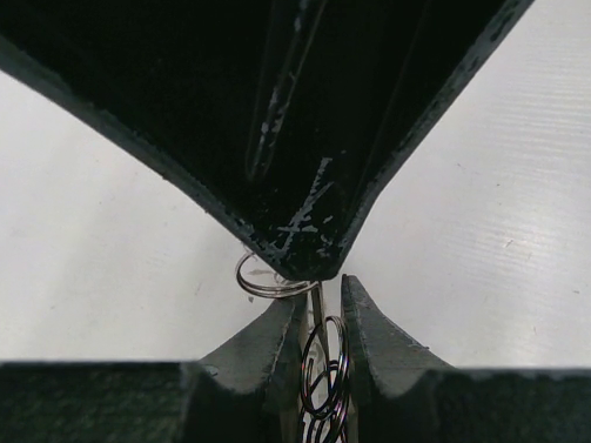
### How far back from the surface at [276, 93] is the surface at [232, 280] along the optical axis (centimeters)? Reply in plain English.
Estimated 20.7 cm.

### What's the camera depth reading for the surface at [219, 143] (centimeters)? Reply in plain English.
Depth: 7.3 cm.

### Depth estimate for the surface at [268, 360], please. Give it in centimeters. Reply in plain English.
Its depth is about 8.0 cm.

